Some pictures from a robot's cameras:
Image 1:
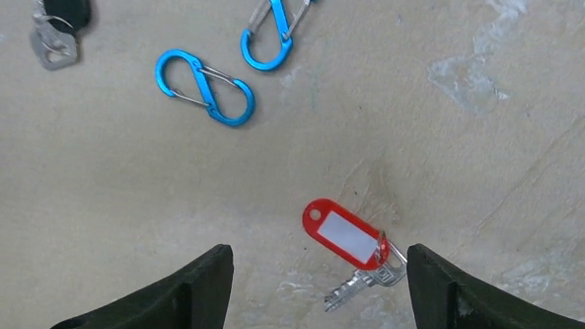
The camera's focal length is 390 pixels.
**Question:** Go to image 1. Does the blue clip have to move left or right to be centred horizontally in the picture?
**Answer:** right

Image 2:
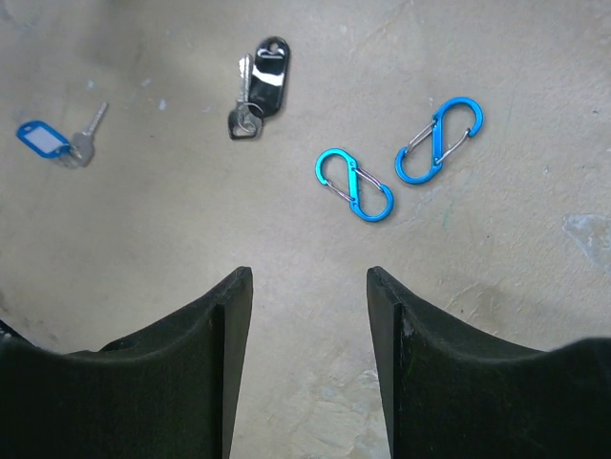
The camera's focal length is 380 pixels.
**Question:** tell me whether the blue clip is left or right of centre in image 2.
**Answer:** right

